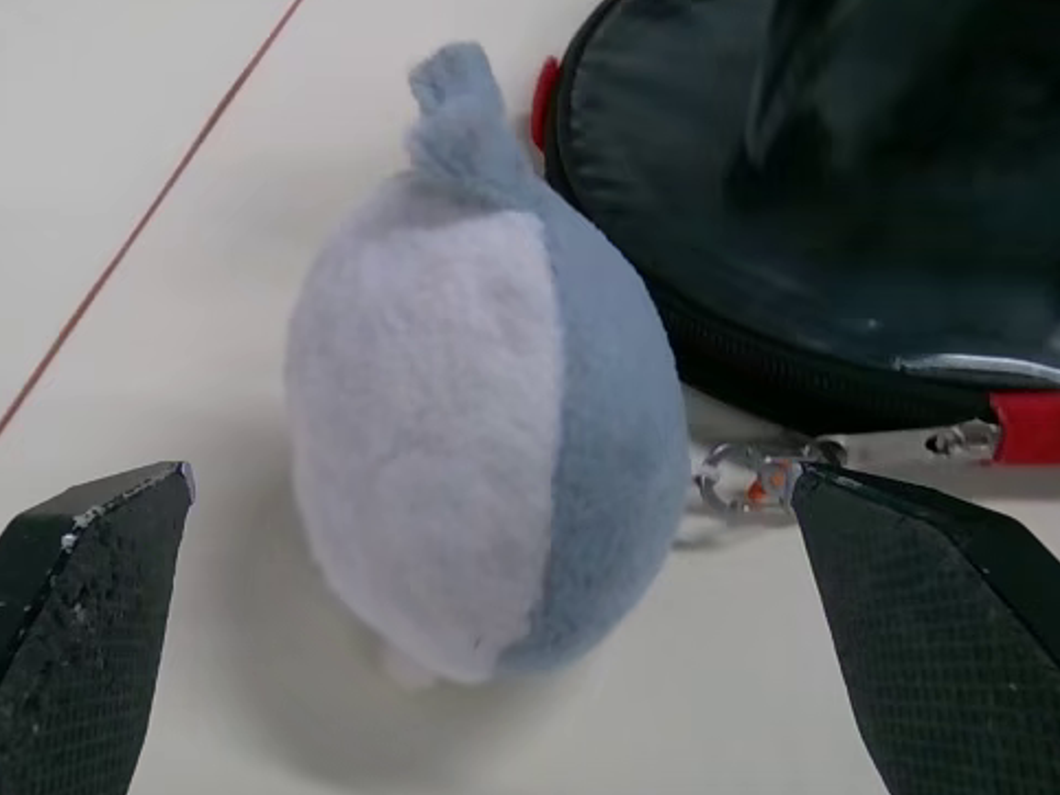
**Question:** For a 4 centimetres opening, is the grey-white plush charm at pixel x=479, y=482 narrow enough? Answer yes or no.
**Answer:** No

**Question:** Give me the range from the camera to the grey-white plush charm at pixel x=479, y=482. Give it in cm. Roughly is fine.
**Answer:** Around 12 centimetres

